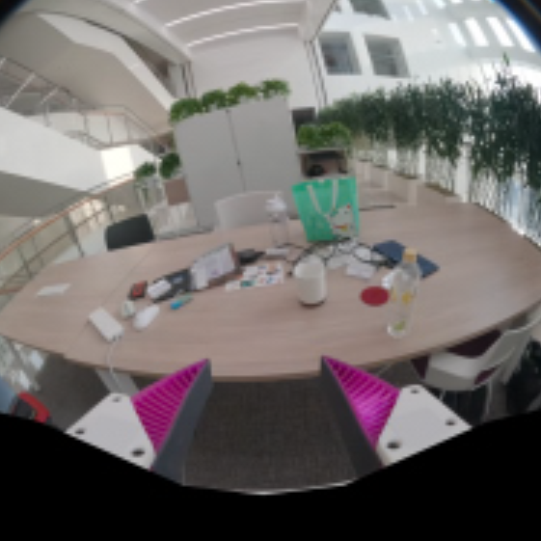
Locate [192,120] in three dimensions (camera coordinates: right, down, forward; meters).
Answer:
(-1.029, -2.001, 2.825)

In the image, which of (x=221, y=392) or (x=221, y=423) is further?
(x=221, y=392)

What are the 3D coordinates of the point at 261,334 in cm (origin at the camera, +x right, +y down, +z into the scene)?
(-2.3, 17.1, 66.8)

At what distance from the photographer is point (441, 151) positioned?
2423 mm

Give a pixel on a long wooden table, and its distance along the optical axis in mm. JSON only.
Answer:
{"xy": [229, 319], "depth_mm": 743}

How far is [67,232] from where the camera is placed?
3097 mm

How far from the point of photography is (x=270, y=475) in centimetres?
86.0

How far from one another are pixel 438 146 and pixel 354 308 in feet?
10.276

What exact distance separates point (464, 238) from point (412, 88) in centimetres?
296.7

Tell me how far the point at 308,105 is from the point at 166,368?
718.7cm

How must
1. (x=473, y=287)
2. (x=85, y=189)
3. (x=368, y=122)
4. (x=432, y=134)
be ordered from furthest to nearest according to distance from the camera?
1. (x=368, y=122)
2. (x=85, y=189)
3. (x=432, y=134)
4. (x=473, y=287)

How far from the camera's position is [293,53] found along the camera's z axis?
5.041 metres

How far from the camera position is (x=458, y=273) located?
0.699m

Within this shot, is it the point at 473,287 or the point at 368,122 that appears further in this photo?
the point at 368,122

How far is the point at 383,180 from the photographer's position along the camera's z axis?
417.9cm

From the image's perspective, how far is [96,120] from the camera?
11.957 ft

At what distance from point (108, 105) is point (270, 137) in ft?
14.071

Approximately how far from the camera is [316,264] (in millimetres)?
731
